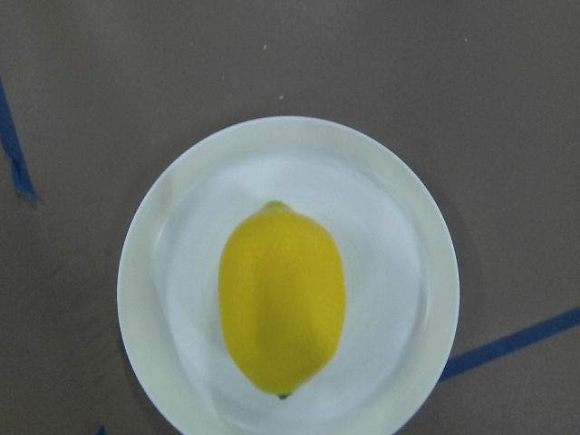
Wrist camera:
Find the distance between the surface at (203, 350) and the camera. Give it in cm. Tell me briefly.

Its depth is about 23.5 centimetres.

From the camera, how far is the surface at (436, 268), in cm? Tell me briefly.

Somewhere near 24.3 centimetres.

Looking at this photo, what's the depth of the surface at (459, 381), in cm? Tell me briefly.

24.6 centimetres or so.

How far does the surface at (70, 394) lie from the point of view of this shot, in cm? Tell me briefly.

Depth: 23.4 centimetres.

